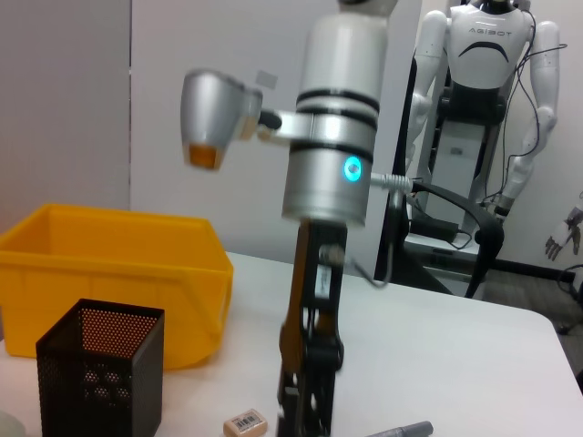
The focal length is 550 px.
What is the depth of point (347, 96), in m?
0.39
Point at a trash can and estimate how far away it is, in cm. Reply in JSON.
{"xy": [118, 274], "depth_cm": 50.5}
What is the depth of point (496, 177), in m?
2.54
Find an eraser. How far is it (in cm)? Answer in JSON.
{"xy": [246, 423], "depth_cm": 47.4}
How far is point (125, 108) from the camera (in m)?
0.81
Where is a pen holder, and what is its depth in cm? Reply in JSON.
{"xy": [100, 377], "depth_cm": 39.3}
